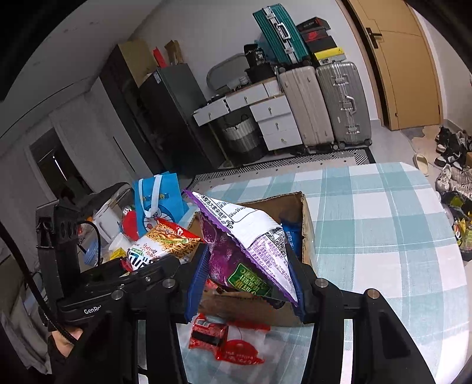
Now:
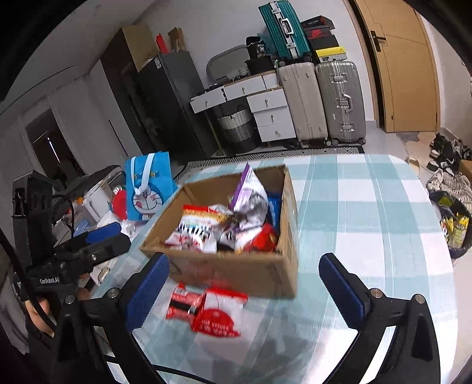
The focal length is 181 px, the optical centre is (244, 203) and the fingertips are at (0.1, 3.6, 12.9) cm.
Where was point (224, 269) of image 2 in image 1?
[245, 304]
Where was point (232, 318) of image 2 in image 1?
[256, 347]
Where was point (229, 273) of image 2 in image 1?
[251, 306]
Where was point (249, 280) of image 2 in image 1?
[270, 311]
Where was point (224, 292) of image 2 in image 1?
[246, 325]
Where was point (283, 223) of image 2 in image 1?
[305, 260]
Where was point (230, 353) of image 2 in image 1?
[256, 378]
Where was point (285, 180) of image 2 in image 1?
[303, 209]
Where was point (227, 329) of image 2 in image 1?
[252, 358]
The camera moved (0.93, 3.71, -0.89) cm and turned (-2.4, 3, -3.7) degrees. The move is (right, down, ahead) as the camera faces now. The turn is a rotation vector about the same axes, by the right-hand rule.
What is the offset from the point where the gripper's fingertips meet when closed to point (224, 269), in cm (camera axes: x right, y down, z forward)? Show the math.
In image 1: (245, 304)
Lens distortion: too large to triangulate
Estimated depth ≈ 19.7 cm
Right of the camera ≈ -2.3 cm
Down from the camera ≈ 7.6 cm
Offset = (right, down, depth) − fingertips = (-2.3, 7.6, 19.7) − (0.1, 3.6, 12.9) = (-2.4, 4.0, 6.8) cm
Is that point where the fingertips would close? no
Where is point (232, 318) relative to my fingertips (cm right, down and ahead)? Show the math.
In image 1: (256, 347)
Lens distortion: too large to triangulate
Estimated depth ≈ 20.6 cm
Right of the camera ≈ -1.6 cm
Down from the camera ≈ 15.2 cm
Offset = (right, down, depth) − fingertips = (-1.6, 15.2, 20.6) − (0.1, 3.6, 12.9) = (-1.7, 11.6, 7.7) cm
Is that point where the fingertips would close? no
